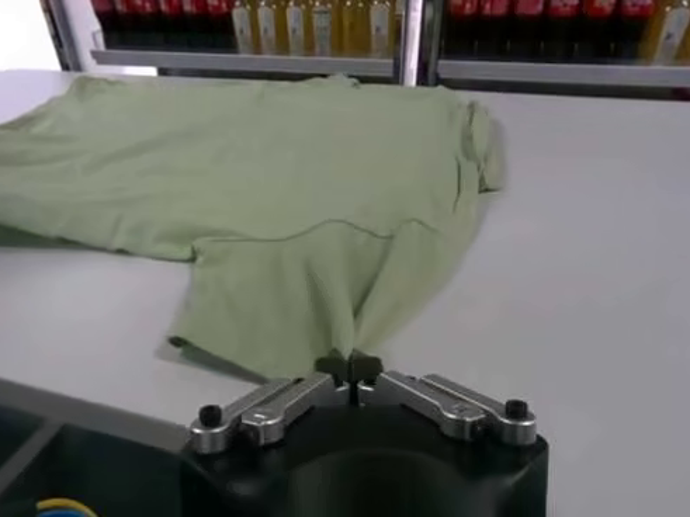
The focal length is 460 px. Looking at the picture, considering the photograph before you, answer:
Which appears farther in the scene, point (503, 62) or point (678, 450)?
point (503, 62)

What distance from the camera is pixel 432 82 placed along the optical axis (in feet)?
3.63

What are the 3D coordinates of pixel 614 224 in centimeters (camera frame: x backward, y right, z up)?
(-35.3, 20.6, 2.6)

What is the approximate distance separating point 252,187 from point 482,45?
91.1cm

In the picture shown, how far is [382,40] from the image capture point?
112.1cm

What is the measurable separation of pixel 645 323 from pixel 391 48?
3.348 feet

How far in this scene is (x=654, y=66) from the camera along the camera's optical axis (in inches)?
39.10

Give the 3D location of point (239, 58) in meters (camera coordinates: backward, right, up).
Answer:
(-1.210, -0.280, 0.530)

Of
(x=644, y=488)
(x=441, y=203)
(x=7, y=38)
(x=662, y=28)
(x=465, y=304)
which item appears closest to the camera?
(x=644, y=488)

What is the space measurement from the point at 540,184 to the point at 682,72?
2.808ft

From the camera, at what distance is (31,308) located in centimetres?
28.1

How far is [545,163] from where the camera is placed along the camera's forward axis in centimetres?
44.4

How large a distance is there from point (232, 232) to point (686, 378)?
0.936 feet

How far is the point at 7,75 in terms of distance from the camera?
79.7 centimetres

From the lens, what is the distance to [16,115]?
609 mm

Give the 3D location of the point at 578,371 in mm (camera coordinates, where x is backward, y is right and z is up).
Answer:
(-236, 119, -58)

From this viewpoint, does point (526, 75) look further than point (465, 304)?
Yes

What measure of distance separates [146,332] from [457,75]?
1039 mm

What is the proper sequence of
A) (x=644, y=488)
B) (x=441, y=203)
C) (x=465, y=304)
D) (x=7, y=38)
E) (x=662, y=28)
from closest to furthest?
(x=644, y=488) → (x=465, y=304) → (x=441, y=203) → (x=662, y=28) → (x=7, y=38)

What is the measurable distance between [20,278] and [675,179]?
20.99 inches

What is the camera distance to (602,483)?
0.19 metres

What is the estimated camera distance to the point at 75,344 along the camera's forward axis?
0.833 ft

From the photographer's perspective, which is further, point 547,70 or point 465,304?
point 547,70
